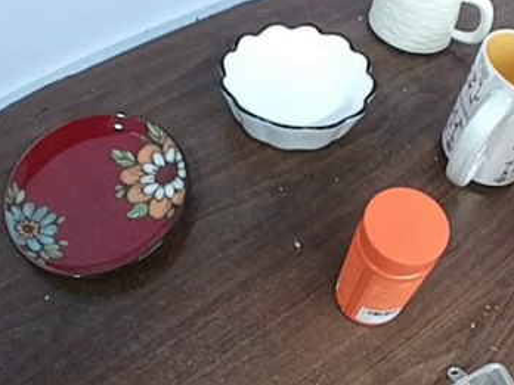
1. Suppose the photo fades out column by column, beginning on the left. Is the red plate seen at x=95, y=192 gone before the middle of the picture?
yes
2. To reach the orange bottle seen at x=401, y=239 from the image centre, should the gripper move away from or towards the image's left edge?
away from
